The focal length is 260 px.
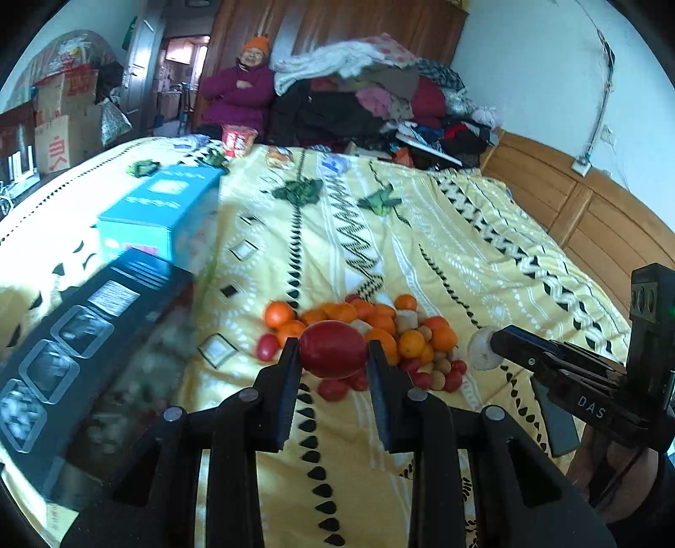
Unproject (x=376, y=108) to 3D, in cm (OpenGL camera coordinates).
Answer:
(22.1, 96.0, -120.0)

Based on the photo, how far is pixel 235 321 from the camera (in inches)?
11.35

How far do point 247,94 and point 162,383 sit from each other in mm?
1520

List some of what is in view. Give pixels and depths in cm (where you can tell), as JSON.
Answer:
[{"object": "red tomato", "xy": [333, 349], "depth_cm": 11.0}, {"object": "blue carton", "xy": [169, 206], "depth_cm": 18.5}, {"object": "bed", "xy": [422, 235], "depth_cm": 64.9}, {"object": "black box", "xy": [84, 333]}]

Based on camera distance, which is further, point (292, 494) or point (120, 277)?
point (292, 494)

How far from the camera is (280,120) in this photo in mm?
1244

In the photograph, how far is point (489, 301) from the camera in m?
0.471

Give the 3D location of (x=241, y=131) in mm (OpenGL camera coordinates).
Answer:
(-340, 529, -763)

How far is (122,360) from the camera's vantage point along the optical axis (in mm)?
97

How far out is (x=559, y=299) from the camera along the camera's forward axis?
1.559 ft

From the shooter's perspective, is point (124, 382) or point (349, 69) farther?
point (349, 69)

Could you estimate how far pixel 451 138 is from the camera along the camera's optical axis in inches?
48.12

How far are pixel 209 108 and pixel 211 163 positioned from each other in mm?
940

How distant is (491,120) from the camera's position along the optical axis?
3.581 ft

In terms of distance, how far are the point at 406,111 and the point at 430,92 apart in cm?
24.9

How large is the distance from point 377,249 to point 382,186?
49.8cm

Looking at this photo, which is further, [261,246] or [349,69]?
[349,69]

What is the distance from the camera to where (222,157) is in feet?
2.073
